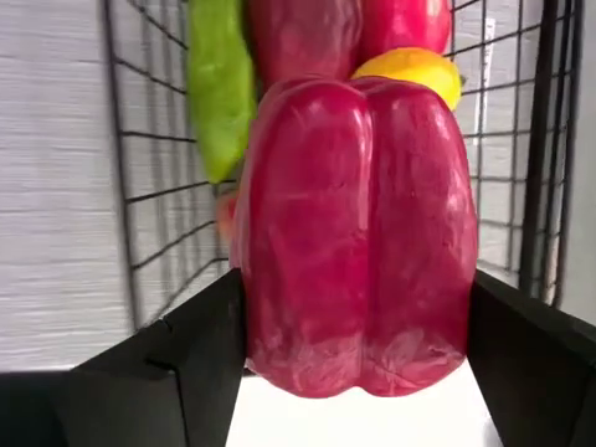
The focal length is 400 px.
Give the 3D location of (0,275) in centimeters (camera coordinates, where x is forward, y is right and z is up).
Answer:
(28.2, -19.7, -3.4)

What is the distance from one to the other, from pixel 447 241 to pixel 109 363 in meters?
0.067

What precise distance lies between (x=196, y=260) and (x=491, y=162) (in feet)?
0.816

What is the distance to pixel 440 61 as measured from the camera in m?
0.236

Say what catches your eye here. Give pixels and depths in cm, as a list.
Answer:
- red pepper (359, 236): 8.5 cm
- yellow pepper (409, 67): 22.8 cm
- green cucumber (219, 87): 23.5 cm

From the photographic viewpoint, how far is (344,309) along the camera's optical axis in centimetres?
8.7

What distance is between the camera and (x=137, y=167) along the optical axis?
286 millimetres

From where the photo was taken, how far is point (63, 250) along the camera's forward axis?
0.938 ft

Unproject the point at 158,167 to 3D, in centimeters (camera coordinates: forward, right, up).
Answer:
(28.8, -9.6, 3.9)

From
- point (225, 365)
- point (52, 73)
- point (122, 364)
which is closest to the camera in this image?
point (122, 364)

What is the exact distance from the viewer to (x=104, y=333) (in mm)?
297

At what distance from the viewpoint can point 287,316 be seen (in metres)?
0.087

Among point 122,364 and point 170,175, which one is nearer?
point 122,364

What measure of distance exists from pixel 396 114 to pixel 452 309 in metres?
0.044

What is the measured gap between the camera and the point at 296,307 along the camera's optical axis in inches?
3.42

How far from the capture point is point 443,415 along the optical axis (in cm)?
35.4

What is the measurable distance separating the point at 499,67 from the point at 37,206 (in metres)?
0.357

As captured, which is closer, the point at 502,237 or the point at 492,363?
the point at 492,363
